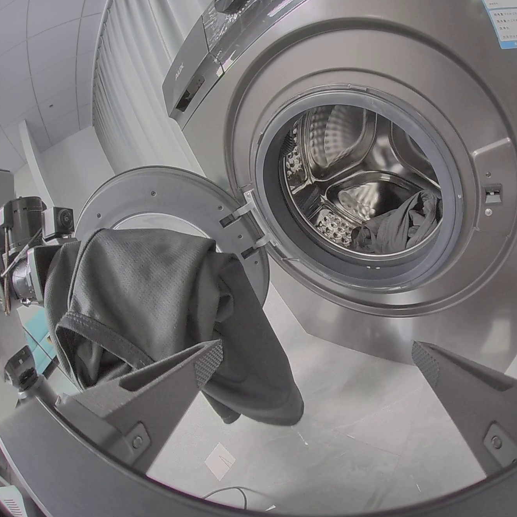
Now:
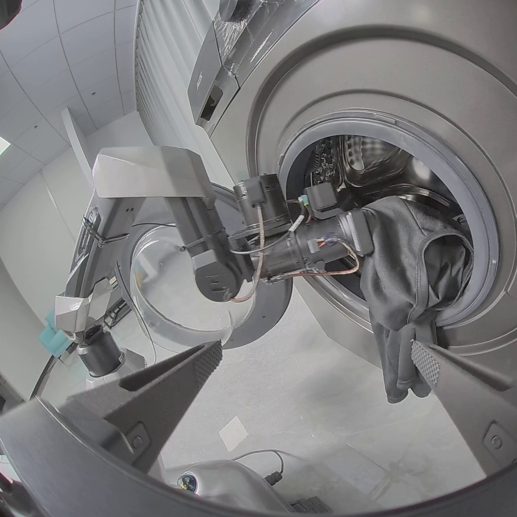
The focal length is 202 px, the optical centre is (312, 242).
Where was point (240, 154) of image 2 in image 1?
[216, 141]
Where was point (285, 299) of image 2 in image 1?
[263, 292]
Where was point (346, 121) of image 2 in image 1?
[325, 94]
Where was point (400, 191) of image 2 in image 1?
[362, 181]
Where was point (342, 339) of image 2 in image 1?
[322, 331]
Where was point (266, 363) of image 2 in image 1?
hidden
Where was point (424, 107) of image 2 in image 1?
[388, 77]
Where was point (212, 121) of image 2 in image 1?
[188, 111]
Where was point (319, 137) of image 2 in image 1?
[299, 111]
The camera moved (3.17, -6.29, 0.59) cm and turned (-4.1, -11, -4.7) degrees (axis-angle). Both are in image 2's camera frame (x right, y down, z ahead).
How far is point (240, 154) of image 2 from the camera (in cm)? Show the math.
Same point in image 1: (216, 141)
Lens distortion: too large to triangulate
Depth ≈ 32.7 cm
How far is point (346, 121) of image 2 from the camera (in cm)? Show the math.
Same point in image 1: (325, 94)
Lens distortion: too large to triangulate
Depth ≈ 16.8 cm
